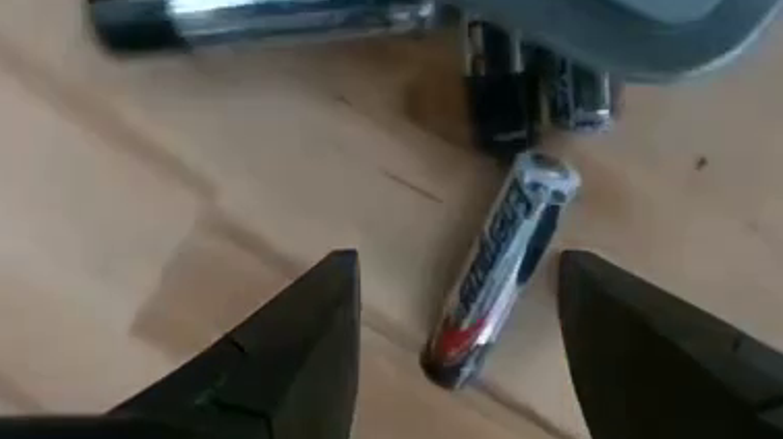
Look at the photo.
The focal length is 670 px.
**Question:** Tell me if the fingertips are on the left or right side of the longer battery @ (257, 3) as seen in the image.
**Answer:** Right

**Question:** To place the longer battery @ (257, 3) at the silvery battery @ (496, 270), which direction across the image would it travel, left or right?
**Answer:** Right

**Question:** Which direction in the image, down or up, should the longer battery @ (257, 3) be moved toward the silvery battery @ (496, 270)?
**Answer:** Down

